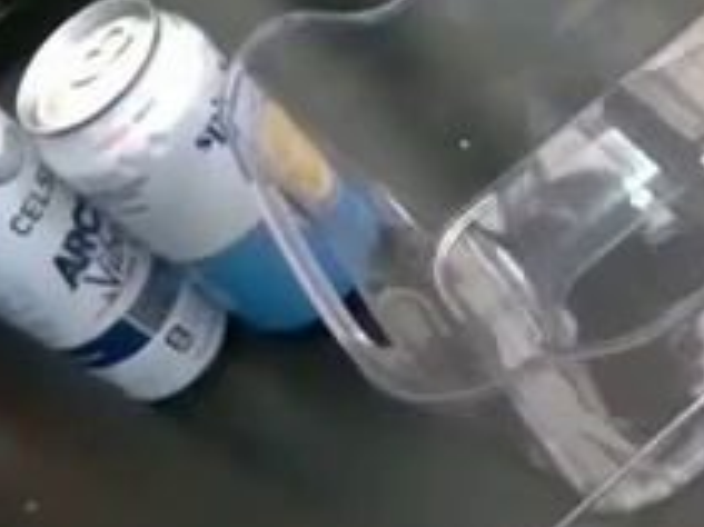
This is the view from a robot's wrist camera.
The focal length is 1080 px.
point x=415, y=115 z-depth (cm): 46.4
camera depth of point x=155, y=408 (cm): 45.2
point x=678, y=105 camera depth (cm): 39.0
greater camera distance (point x=638, y=328, point x=188, y=375): point x=188, y=375
point x=195, y=88 depth (cm): 35.3
point x=555, y=495 ↔ point x=188, y=375 distance (cm): 16.9
estimated depth of point x=555, y=495 (cm): 32.9
straight-line distance point x=415, y=115 to point x=195, y=88 (cm): 13.4
